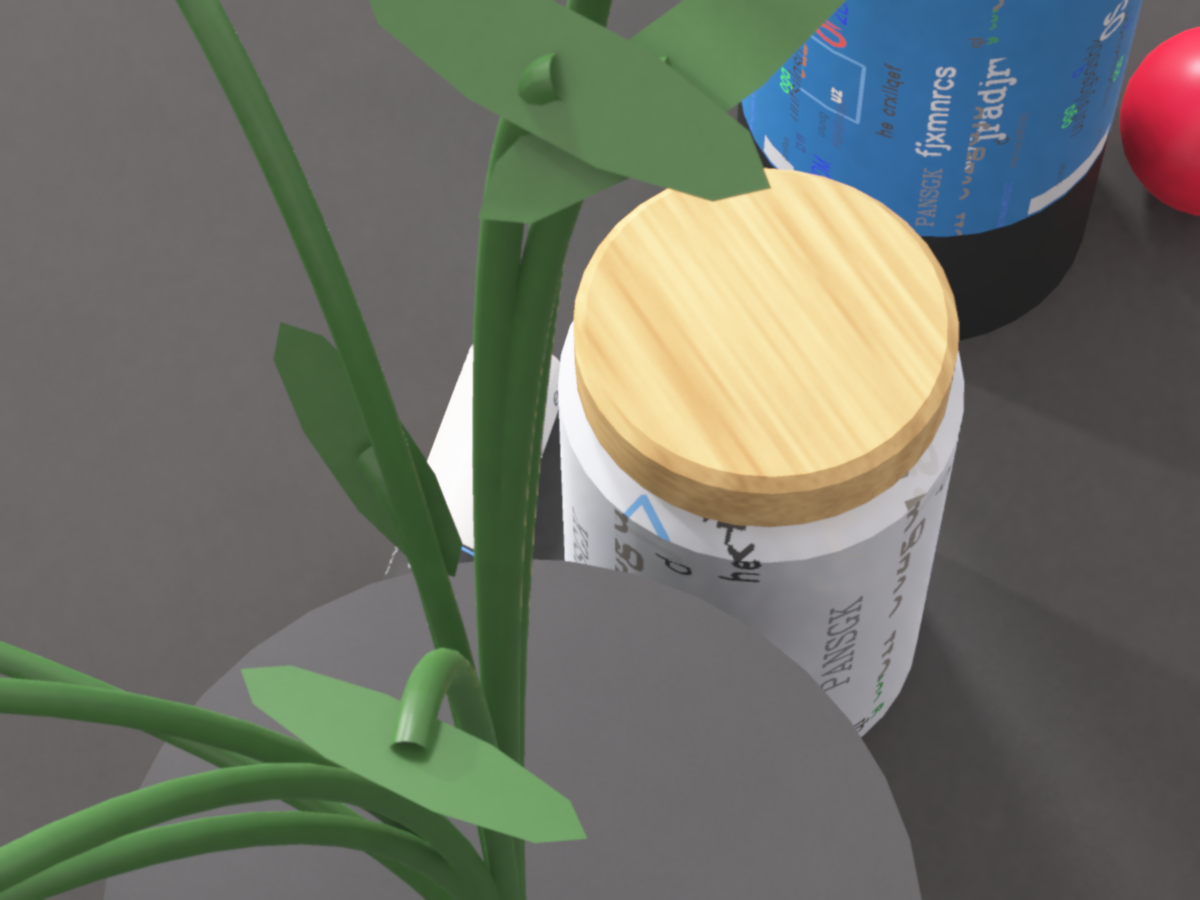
| less depth (the jar seen at (769, 420) vs the spot at (138, 331)) | The jar seen at (769, 420). |
| depth reading for the spot at (380, 525) | 13.2 inches. |
| the spot at (221, 95) vs the spot at (638, 734) closest | The spot at (638, 734). |
